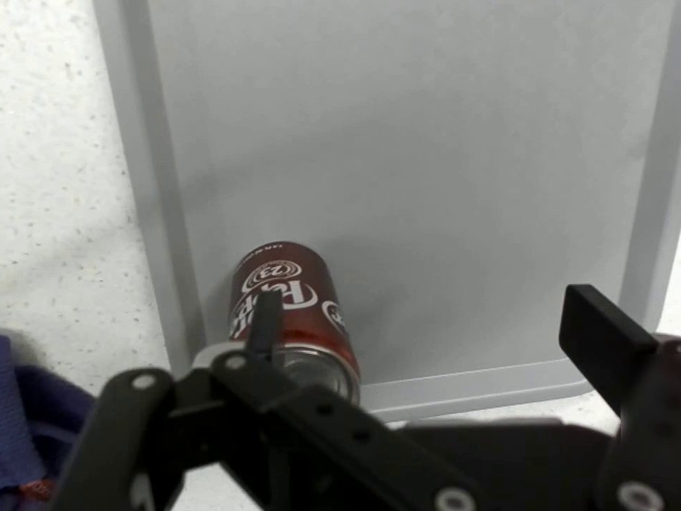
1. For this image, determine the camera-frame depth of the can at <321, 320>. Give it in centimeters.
The depth is 21.8 cm.
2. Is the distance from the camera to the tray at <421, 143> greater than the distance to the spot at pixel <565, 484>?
Yes
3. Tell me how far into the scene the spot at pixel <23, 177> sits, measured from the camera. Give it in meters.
Somewhere near 0.257 m.
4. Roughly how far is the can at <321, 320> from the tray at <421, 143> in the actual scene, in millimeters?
About 120 mm.
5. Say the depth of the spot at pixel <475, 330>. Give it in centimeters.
Maybe 33.7 cm.
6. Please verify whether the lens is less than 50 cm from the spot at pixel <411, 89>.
Yes
